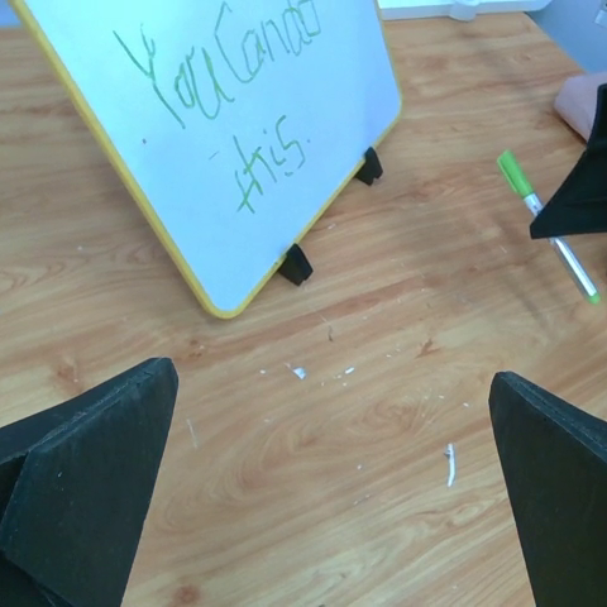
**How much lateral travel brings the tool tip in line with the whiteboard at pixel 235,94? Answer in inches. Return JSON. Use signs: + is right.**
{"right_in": -3.0}

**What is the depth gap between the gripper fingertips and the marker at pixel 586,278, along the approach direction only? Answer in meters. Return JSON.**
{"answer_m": 0.281}

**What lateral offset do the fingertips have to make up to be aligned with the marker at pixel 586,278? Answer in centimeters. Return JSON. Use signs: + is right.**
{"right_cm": 23.8}

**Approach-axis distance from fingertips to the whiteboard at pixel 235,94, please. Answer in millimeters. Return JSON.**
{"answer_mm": 289}

